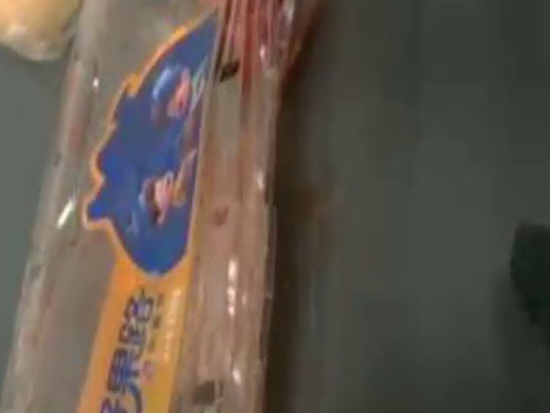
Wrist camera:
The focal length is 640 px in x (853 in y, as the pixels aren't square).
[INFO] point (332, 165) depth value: 0.197 m
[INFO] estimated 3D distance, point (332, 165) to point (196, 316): 0.056 m
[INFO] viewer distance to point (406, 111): 0.189 m
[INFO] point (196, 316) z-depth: 0.172 m
